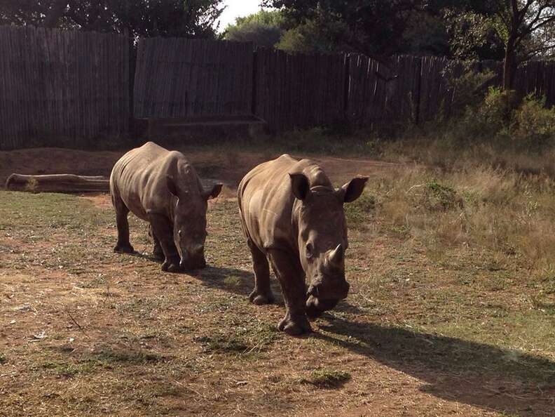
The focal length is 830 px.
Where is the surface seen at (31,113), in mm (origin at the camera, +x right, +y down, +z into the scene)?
(-5325, -2053, 17859)

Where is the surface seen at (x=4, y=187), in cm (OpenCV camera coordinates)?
(-487, -38, 1474)

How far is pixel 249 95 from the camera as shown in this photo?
2139cm

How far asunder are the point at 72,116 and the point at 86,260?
9775 mm

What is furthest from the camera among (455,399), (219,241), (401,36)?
(401,36)

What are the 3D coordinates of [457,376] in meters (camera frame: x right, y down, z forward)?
(1.28, 1.19, 5.86)

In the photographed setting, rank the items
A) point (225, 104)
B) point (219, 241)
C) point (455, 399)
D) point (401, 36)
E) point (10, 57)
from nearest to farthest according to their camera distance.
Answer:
point (455, 399) → point (219, 241) → point (10, 57) → point (225, 104) → point (401, 36)

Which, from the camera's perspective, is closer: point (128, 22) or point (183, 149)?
point (183, 149)

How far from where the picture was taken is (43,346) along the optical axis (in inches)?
237

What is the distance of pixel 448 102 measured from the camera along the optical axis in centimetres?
2248

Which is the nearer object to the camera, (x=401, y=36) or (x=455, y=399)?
(x=455, y=399)

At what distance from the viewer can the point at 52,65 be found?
59.1 feet

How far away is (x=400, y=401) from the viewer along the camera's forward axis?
531 centimetres

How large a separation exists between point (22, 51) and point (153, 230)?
9.99 metres

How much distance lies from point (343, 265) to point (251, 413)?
1294mm

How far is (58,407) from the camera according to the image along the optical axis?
16.1ft

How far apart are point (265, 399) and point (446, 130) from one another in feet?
51.0

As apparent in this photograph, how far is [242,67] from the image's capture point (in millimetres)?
21156

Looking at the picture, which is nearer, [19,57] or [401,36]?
[19,57]

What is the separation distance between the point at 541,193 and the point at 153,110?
992 centimetres

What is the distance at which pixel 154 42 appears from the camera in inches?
768

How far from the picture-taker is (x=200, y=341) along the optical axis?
639 cm

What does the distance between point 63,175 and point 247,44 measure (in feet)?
26.5
